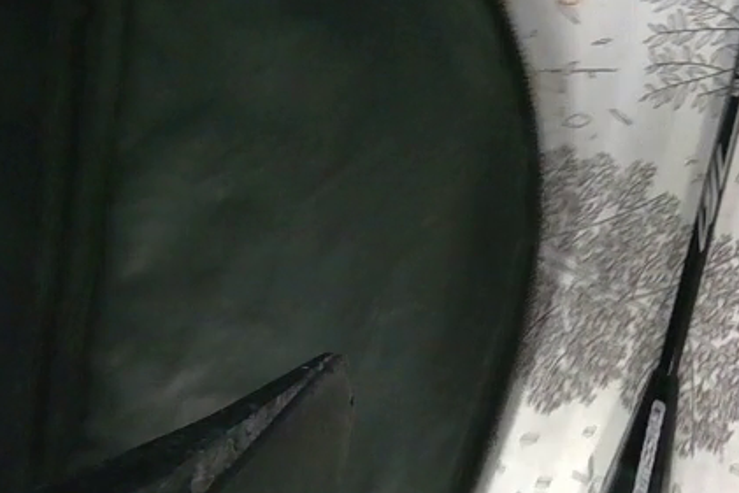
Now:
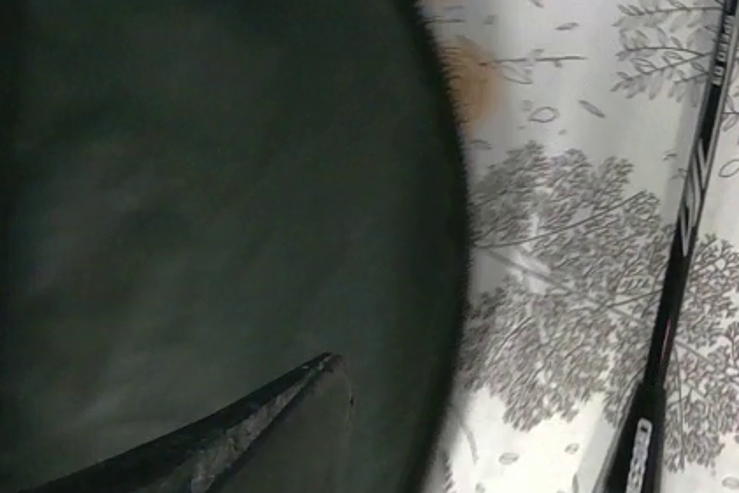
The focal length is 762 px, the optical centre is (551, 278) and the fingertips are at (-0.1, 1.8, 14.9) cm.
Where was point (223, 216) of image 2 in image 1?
[303, 205]
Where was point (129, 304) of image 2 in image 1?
[215, 284]
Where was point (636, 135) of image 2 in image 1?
[661, 142]
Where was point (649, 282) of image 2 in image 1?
[667, 277]
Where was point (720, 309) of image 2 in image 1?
[733, 304]
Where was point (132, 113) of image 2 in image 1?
[228, 112]
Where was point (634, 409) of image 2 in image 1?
[648, 396]
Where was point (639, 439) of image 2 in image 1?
[653, 420]
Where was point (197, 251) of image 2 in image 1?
[278, 237]
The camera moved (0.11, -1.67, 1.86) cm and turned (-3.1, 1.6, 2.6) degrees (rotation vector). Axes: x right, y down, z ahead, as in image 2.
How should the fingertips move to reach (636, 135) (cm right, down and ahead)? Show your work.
Same point in image 1: (661, 142)
Lens distortion: small
With the camera's turn undone = (661, 142) rotated by (3.1, -1.6, -2.6) degrees = (633, 95)
Disparity in y = 95 - 135 = -40 px
Pixels from centre = 95 - 278 = -183 px
Depth = (focal length × move down - pixels from centre × move ahead) / disparity = (762 × (-1.67) - (-183) × 1.86) / (-40) = (-1272.54 - (-340.38)) / (-40) = -932.16 / (-40) = 23.3 cm
Right of the camera = (x - centre x) × depth / focal length = (636 - 551) × 23.3 / 762 = 2.6 cm
Down from the camera = (y - centre y) × depth / focal length = (135 - 278) × 23.3 / 762 = -4.4 cm
From the fingertips = (right, down, depth) - fingertips = (2.6, -4.4, 23.3) - (-0.1, 1.8, 14.9) = (2.7, -6.2, 8.4) cm
Would the fingertips close on that exact spot? no
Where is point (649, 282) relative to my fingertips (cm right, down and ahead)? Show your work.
Same point in image 1: (667, 277)
Lens distortion: small
With the camera's turn undone = (667, 277) rotated by (3.1, -1.6, -2.6) degrees = (644, 231)
Disparity in y = 231 - 282 = -51 px
Pixels from centre = 231 - 278 = -47 px
Depth = (focal length × move down - pixels from centre × move ahead) / disparity = (762 × (-1.67) - (-47) × 1.86) / (-51) = (-1272.54 - (-87.42)) / (-51) = -1185.12 / (-51) = 23.2 cm
Right of the camera = (x - centre x) × depth / focal length = (649 - 551) × 23.2 / 762 = 3.0 cm
Down from the camera = (y - centre y) × depth / focal length = (282 - 278) × 23.2 / 762 = 0.1 cm
From the fingertips = (right, down, depth) - fingertips = (3.0, 0.1, 23.2) - (-0.1, 1.8, 14.9) = (3.1, -1.7, 8.3) cm
Would the fingertips close on that exact spot? no
